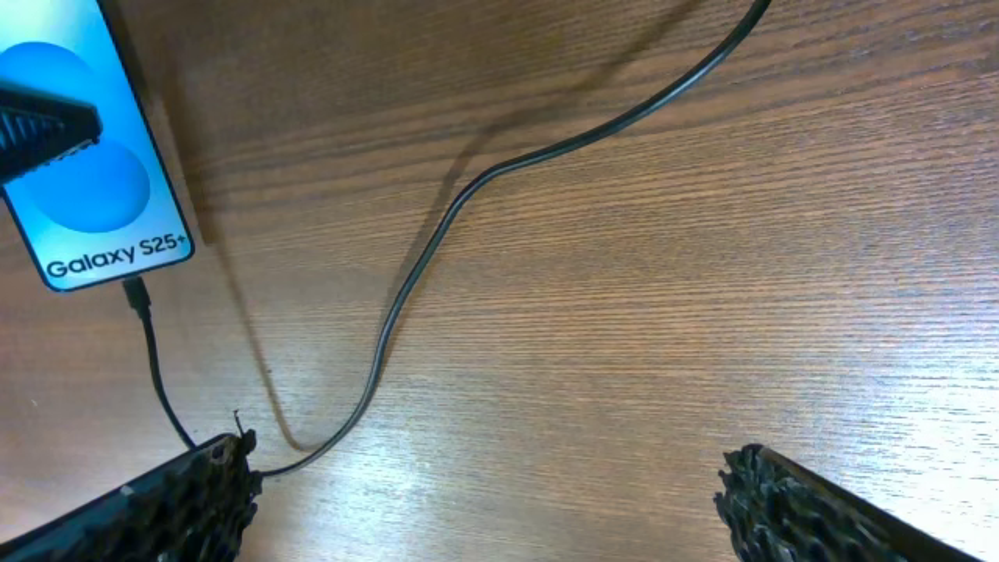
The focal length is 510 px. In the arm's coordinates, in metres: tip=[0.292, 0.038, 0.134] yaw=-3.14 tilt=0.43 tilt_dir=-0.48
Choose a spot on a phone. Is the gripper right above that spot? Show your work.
Phone: pixel (91, 202)
Going straight down, the gripper lands at: (618, 289)
Offset right in the picture ≈ -0.284 m
Offset up in the picture ≈ 0.032 m
Picture right, in the arm's axes = (cos(yaw), sin(yaw)) = (cos(-3.14), sin(-3.14)) = (-1.000, -0.002)
Picture up, in the arm's axes = (-sin(yaw), cos(yaw)) = (0.002, -1.000)
Move = offset right · picture right + offset up · picture up = -0.284 · (-1.000, -0.002) + 0.032 · (0.002, -1.000) = (0.284, -0.031) m
Target = tip + move = (0.292, 0.038) + (0.284, -0.031) = (0.576, 0.007) m
Length of the move = √(0.284² + (-0.031)²) = 0.286 m
Lined up (within 0.02 m)? 0.286 ≥ 0.02, so no
